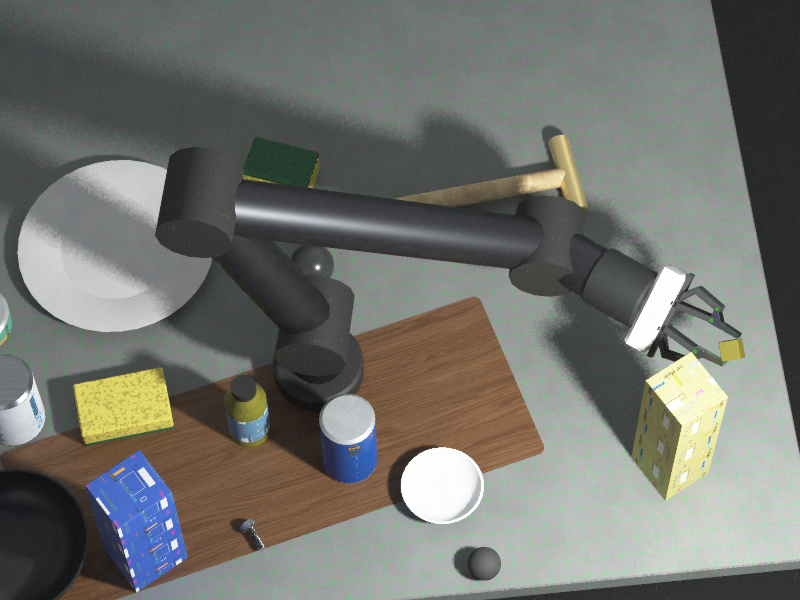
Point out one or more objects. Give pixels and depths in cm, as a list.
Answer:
- bottle (247,412): 283.1 cm
- sponge (281,164): 305.6 cm

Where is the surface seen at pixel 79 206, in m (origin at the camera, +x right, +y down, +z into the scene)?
(-0.413, -0.121, 3.065)

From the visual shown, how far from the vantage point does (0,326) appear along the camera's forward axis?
9.688 ft

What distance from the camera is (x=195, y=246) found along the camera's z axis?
2604 mm

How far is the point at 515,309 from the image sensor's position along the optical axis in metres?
2.995

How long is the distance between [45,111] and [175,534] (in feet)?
2.218

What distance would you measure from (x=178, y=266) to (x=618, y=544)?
0.662m

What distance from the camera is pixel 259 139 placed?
10.084 feet

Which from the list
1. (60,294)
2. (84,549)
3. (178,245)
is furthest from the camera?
(60,294)

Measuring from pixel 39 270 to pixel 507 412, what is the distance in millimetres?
622

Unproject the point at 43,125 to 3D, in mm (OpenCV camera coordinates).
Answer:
(-470, -230, 3131)

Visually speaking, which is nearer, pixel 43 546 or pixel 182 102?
pixel 43 546

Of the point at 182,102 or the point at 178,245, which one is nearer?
the point at 178,245

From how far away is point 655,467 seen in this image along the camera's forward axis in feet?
9.308

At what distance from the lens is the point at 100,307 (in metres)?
2.992

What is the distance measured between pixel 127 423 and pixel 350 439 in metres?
0.296

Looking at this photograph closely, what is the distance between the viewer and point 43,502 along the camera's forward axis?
9.377 feet

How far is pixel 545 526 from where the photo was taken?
9.373ft
